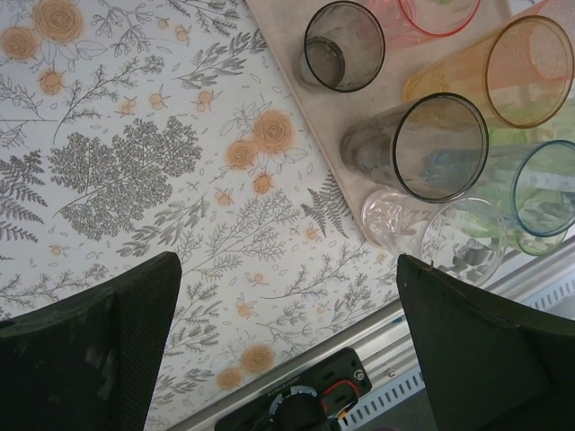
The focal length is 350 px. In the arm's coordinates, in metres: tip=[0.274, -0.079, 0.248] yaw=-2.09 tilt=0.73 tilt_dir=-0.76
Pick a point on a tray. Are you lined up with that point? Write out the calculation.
Tray: pixel (330, 111)
Where the gripper would land if lowered vertically: (242, 197)
Gap right in the picture ~ 0.096 m
Gap up in the picture ~ 0.093 m
Picture right, in the arm's axes = (cos(yaw), sin(yaw)) = (cos(-2.09), sin(-2.09)) = (-0.496, -0.868)
Picture up, in the arm's axes = (-sin(yaw), cos(yaw)) = (0.868, -0.496)
Move = gap right * picture right + gap up * picture up = 0.096 * (-0.496, -0.868) + 0.093 * (0.868, -0.496) = (0.033, -0.129) m
Goal = tip + move = (0.274, -0.079) + (0.033, -0.129) = (0.307, -0.208) m
Length of the move = sqrt(0.033**2 + (-0.129)**2) = 0.133 m
Lined up (within 0.02 m)? 0.133 >= 0.02, so no
